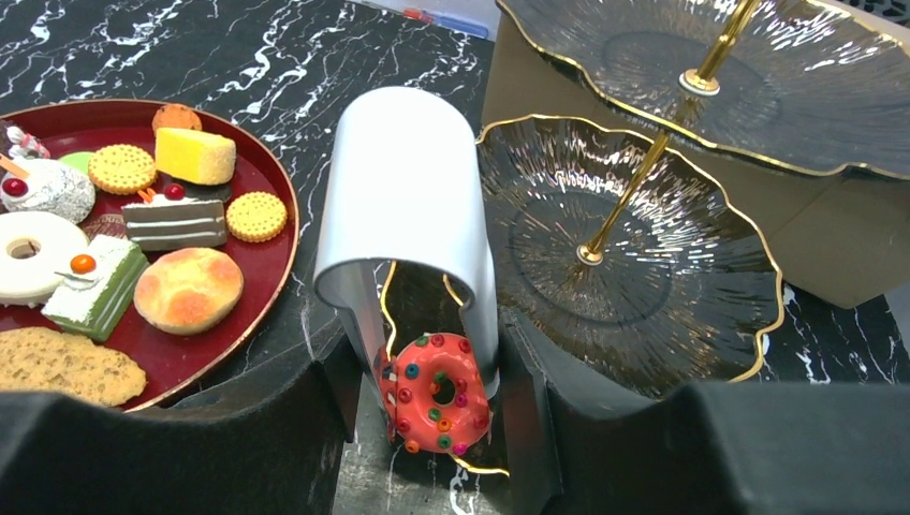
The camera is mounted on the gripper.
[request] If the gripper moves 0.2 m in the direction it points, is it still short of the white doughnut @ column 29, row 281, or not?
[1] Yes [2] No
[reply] 2
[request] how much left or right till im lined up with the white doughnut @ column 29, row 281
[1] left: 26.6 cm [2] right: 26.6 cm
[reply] 1
